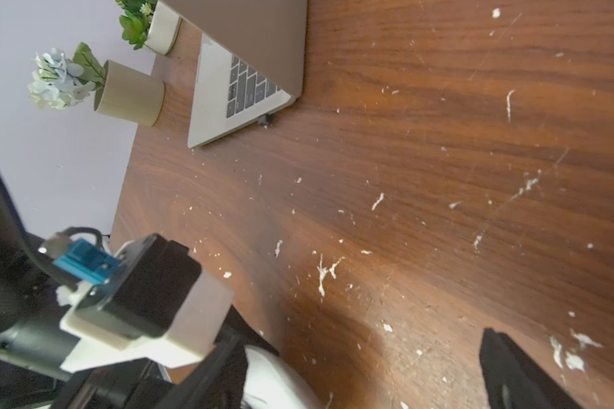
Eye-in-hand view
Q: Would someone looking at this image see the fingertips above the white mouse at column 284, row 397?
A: Yes.
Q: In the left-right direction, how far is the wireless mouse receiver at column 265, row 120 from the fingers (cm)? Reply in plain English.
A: 8.5 centimetres left, more or less.
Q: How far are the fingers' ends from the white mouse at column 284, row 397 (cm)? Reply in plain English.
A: approx 10.4 centimetres
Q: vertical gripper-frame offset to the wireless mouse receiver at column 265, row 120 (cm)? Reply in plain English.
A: About 0.4 centimetres up.
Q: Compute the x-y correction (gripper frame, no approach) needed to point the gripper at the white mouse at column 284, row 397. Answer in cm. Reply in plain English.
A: The gripper should go 3.9 centimetres left and 8.8 centimetres down.
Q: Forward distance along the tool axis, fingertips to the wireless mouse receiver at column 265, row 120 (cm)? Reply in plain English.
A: Still 22.3 centimetres.
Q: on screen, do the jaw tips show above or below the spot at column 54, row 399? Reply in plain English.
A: In the image, the jaw tips are above the spot at column 54, row 399.
